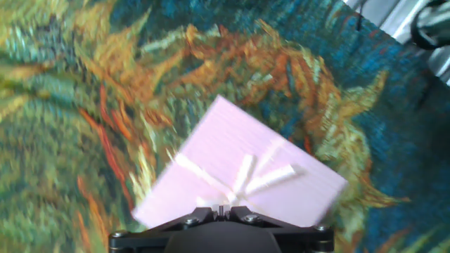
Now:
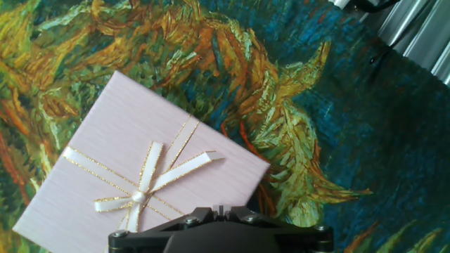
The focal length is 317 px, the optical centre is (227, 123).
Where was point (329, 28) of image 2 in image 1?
[388, 59]
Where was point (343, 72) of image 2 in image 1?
[396, 97]
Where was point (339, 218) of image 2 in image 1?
[381, 220]
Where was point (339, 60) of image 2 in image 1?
[393, 87]
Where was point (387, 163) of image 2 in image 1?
[426, 177]
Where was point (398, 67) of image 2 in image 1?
[442, 95]
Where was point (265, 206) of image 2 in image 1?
hidden
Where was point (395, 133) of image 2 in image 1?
[435, 152]
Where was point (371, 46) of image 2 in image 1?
[422, 75]
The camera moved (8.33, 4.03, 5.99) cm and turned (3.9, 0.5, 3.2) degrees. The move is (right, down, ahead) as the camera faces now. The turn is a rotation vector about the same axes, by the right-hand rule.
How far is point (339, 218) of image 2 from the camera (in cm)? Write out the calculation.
Same point in image 1: (381, 220)
Lens distortion: small
Corrected for the turn = (381, 220) rotated by (-3.9, -0.5, -3.2) degrees = (387, 235)
Disparity in x = 387 − 339 = 48 px
Pixels from centre = 387 − 227 = 160 px
Depth = (focal length × move right − pixels from centre × move ahead) / disparity = (317 × 8.33 − 160 × 5.99) / 48 = (2640.61 − 958.4) / 48 = 1682.21 / 48 = 35.0 cm
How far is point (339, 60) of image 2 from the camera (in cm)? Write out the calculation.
Same point in image 1: (393, 87)
Lens distortion: small
Corrected for the turn = (393, 87) rotated by (-3.9, -0.5, -3.2) degrees = (387, 100)
Disparity in x = 387 − 339 = 48 px
Pixels from centre = 387 − 227 = 160 px
Depth = (focal length × move right − pixels from centre × move ahead) / disparity = (317 × 8.33 − 160 × 5.99) / 48 = (2640.61 − 958.4) / 48 = 1682.21 / 48 = 35.0 cm
